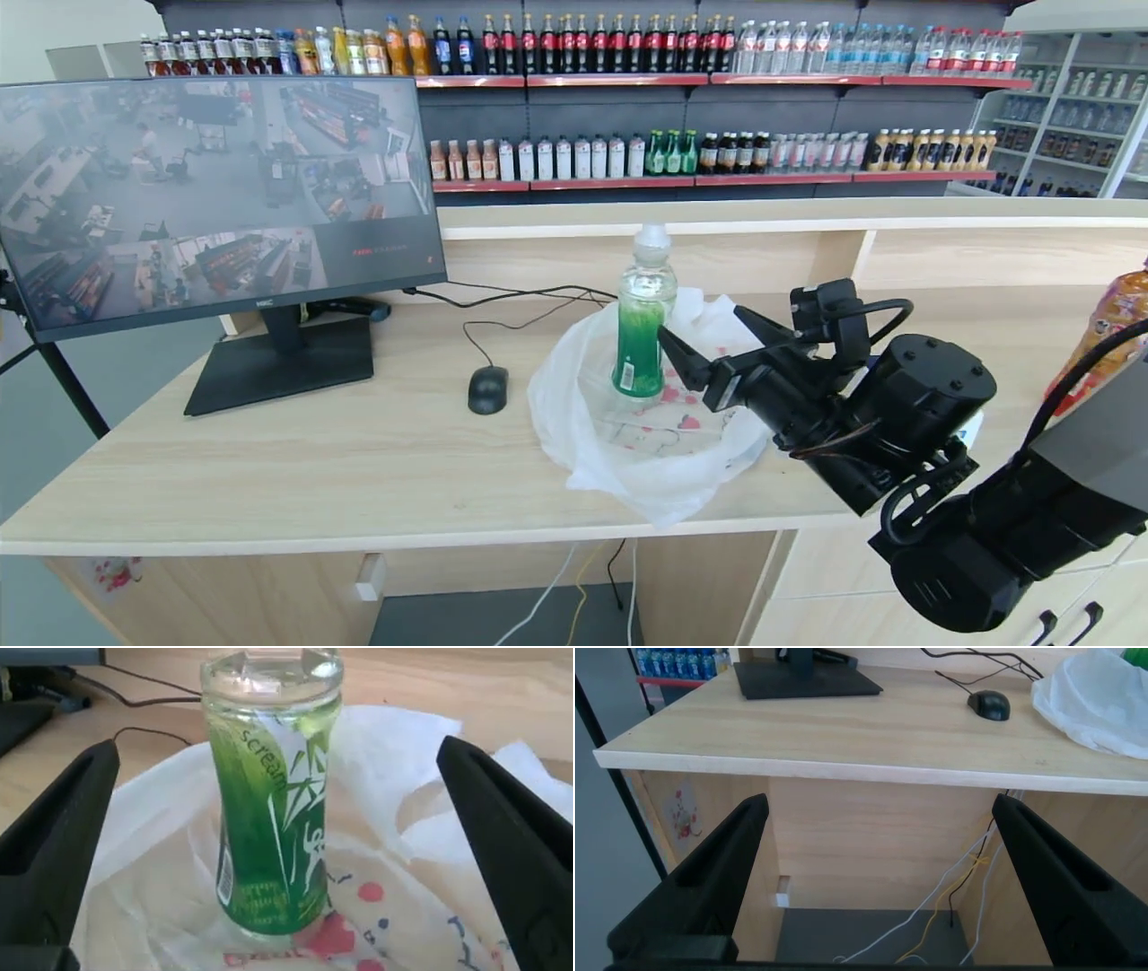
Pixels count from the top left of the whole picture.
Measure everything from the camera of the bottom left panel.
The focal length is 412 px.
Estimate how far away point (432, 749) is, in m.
0.216
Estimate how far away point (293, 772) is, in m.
0.180
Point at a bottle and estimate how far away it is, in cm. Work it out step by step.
Location: (272, 793)
Opposite edges: (211, 744), (329, 744)
Apparent size = 329 - 211 = 118 px
Physical size ≈ 5.3 cm
Depth = focal length × physical size / apparent size = 412 × 5.3 / 118 = 18.5 cm
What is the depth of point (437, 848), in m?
0.206
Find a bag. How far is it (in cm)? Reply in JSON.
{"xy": [418, 781], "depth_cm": 21.5}
